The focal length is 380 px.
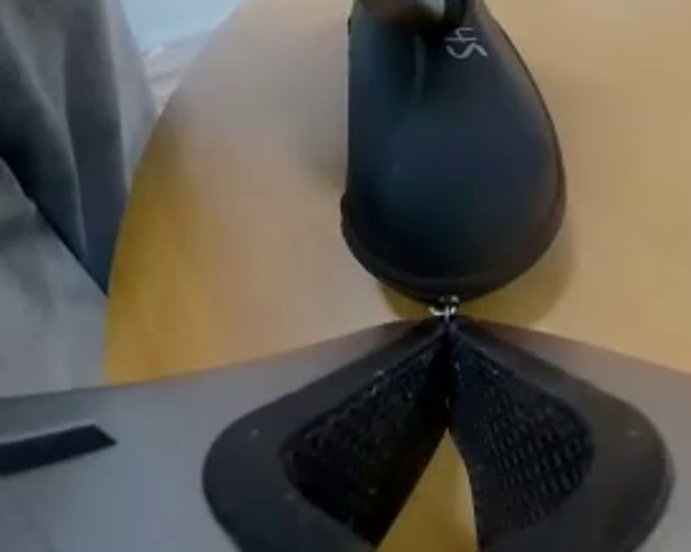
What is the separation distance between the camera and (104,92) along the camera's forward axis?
211 mm

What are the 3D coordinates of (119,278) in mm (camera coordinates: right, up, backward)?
(-105, -6, -180)

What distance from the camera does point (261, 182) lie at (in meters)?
0.18

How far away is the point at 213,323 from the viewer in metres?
0.16

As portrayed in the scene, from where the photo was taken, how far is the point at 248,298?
0.16 metres

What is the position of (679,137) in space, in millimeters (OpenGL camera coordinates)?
(151, 52, -124)

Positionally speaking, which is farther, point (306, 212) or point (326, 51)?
point (326, 51)

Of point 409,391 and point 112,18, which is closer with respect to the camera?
point 409,391

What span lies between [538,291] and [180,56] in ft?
6.84

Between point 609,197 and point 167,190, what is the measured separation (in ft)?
0.68

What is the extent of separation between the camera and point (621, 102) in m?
0.14

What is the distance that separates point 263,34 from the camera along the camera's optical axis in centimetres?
23.8

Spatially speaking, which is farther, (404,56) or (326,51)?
(326,51)

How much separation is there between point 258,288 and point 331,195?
4.8 centimetres

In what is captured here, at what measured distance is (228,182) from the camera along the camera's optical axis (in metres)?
0.18

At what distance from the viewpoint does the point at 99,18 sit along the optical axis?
0.19m

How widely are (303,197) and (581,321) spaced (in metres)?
0.12

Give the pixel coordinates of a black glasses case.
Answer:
(450, 160)
